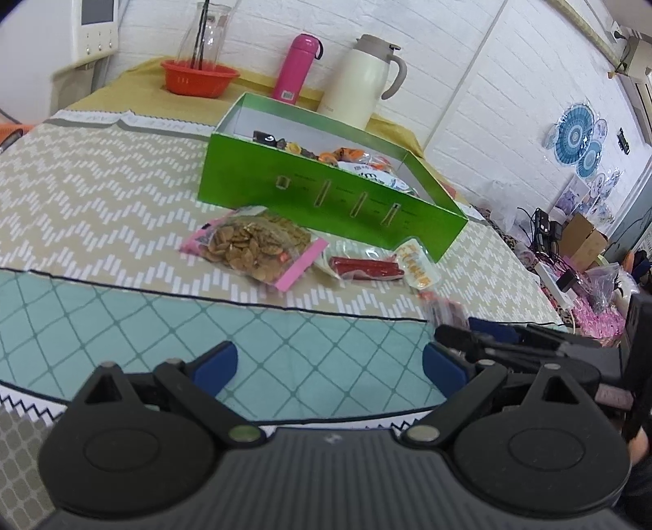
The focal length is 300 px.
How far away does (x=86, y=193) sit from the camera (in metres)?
0.197

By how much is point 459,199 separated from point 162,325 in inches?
26.05

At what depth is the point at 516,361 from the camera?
0.154 meters

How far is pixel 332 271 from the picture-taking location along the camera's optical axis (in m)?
0.253

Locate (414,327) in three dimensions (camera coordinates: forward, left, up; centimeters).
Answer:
(25.2, -6.7, -4.9)

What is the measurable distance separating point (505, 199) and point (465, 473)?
1191 millimetres

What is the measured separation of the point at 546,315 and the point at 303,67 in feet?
2.324

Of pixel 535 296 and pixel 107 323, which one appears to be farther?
pixel 535 296

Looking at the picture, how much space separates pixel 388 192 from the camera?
0.909 ft

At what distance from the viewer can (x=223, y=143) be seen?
0.222 m

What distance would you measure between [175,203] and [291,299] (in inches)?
5.50

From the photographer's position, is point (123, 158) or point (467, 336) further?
point (123, 158)

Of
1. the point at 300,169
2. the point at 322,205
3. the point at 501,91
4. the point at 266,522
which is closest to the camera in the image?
the point at 266,522

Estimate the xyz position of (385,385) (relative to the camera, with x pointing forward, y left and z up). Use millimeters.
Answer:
(195, -33, -78)

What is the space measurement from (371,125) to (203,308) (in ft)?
2.485

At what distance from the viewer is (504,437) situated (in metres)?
0.052

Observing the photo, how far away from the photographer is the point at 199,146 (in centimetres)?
33.6

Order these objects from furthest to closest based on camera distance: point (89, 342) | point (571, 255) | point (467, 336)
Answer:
point (571, 255)
point (467, 336)
point (89, 342)

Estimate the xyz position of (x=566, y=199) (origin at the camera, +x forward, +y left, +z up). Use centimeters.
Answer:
(118.0, -116.5, 36.4)

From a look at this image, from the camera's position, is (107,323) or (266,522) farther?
(107,323)

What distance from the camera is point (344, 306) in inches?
9.31

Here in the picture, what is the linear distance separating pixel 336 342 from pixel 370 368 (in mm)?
30

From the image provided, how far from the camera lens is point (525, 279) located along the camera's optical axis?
1.543 feet
